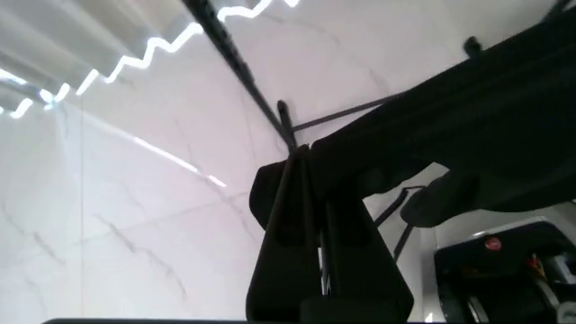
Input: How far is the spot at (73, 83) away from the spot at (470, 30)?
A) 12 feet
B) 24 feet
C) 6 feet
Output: C
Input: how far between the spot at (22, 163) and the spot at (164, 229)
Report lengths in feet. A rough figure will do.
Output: 3 feet
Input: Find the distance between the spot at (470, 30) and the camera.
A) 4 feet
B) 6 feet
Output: A
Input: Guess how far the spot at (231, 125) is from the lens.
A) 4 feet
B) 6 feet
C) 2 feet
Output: A
